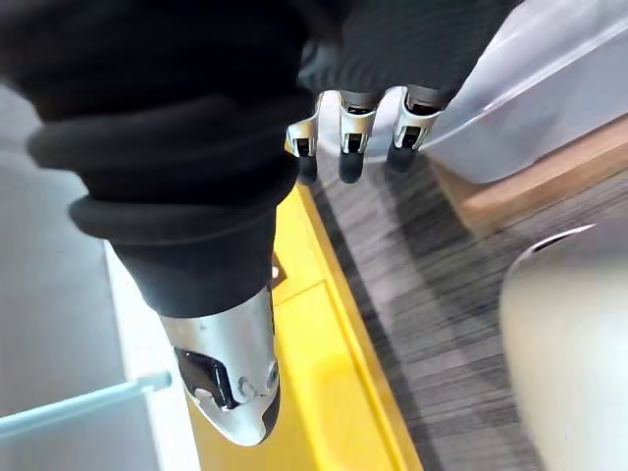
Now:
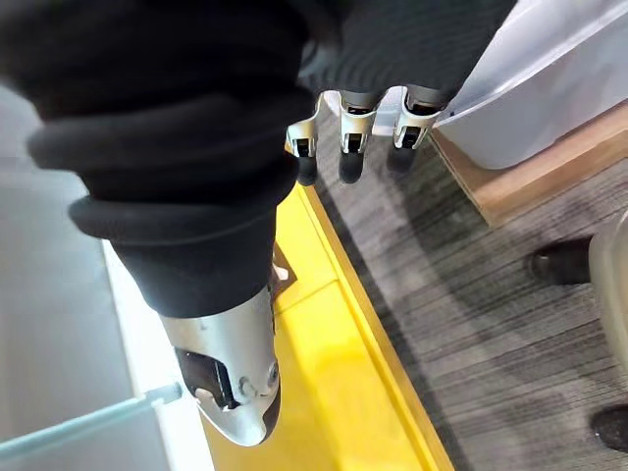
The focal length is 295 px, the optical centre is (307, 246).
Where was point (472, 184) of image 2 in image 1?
[459, 196]
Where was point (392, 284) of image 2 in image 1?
[379, 287]
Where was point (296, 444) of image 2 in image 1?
[277, 433]
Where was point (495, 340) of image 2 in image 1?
[473, 345]
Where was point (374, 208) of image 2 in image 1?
[368, 212]
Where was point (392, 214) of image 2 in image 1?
[385, 218]
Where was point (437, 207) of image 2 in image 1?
[427, 215]
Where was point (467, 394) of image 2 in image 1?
[444, 396]
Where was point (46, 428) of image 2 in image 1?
[41, 406]
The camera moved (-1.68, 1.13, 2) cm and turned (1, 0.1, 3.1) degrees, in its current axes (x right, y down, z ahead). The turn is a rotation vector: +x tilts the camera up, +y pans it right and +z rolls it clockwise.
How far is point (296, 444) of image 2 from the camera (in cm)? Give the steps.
Match in image 1: (277, 433)
Lens distortion: small
Without the rotation = (277, 433) rotated by (-1, -0.1, -3.1) degrees = (287, 442)
Shift in x = 287 - 296 = -9 px, too small to triangulate
Depth by eye ≈ 46.0 cm
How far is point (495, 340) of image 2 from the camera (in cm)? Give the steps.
Match in image 1: (473, 345)
Lens distortion: small
Without the rotation = (473, 345) rotated by (-1, -0.1, -3.1) degrees = (479, 341)
Shift in x = 479 - 495 = -16 px
Pixels from centre = 479 - 307 = 172 px
Depth = (focal length × move right - pixels from centre × move ahead) / shift = (295 × (-1.68) - 172 × 2) / (-16) = (-495.6 - 344) / (-16) = -839.6 / (-16) = 52.5 cm
